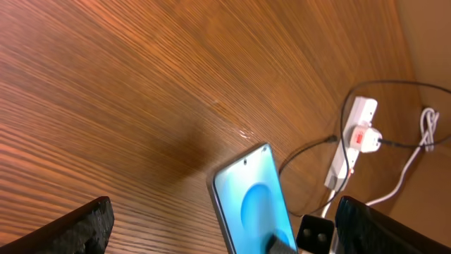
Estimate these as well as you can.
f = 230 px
the phone sideways distance from gripper (millimeters; count right as positive): 17
jaw tips to the phone forward along the gripper's pointing direction (millimeters): 63
